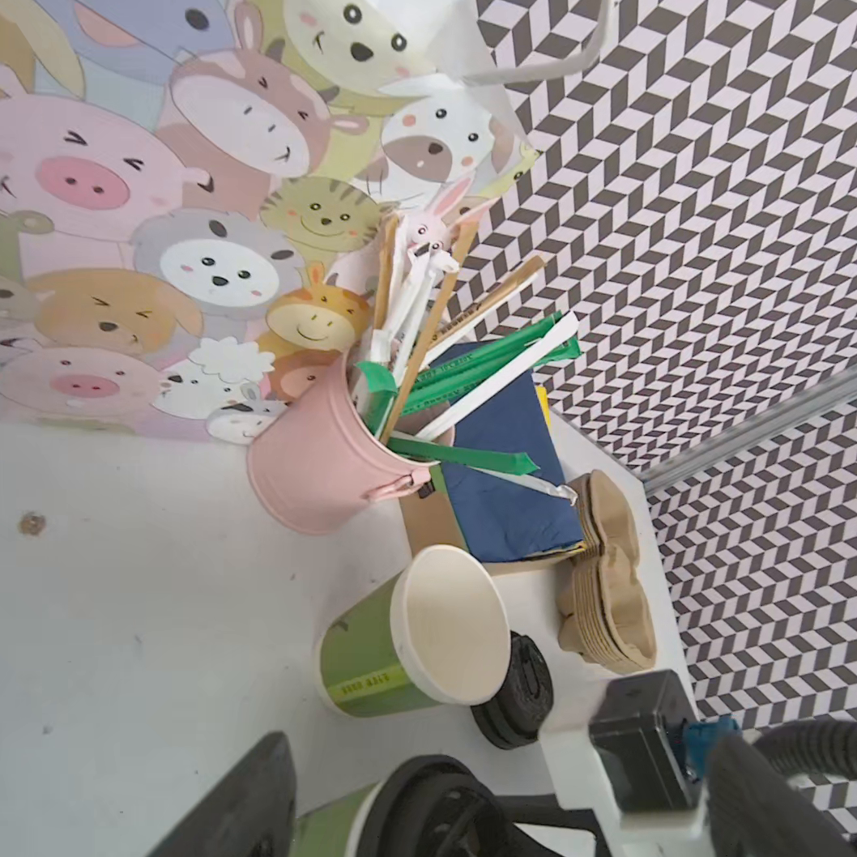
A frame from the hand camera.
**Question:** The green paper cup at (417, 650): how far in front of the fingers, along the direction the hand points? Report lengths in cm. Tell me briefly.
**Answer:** The green paper cup at (417, 650): 15.6 cm.

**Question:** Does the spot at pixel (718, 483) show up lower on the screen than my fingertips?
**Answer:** No.

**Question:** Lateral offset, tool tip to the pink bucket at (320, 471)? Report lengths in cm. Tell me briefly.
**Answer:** Best guess: 10.1 cm left.

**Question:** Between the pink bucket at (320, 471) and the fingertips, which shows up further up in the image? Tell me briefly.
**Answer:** In the image, the pink bucket at (320, 471) appears further up.

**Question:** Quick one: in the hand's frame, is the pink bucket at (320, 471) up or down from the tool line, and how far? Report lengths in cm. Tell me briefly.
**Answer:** The gripper should go 8.7 cm down.

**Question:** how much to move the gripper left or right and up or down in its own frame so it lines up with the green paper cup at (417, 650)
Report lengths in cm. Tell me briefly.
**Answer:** Go 3.3 cm left and 14.3 cm down.

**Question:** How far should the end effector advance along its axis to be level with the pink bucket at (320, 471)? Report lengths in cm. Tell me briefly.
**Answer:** About 24.1 cm.

